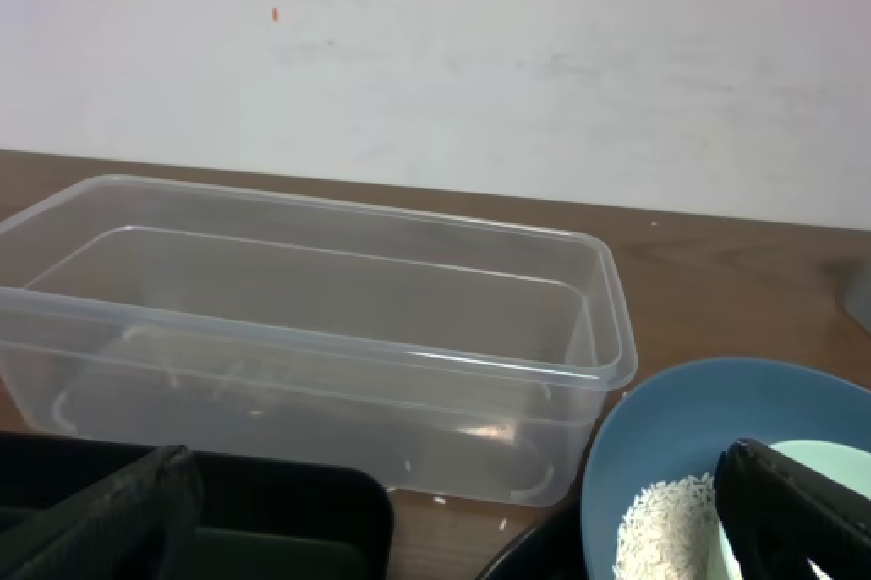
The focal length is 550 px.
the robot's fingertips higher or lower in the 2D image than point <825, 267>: Lower.
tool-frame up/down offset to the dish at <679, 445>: Down by 12.2 cm.
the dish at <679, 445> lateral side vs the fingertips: Right.
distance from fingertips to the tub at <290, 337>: 14.6 cm.
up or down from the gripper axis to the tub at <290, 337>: Down.
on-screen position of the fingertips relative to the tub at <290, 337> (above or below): Below.
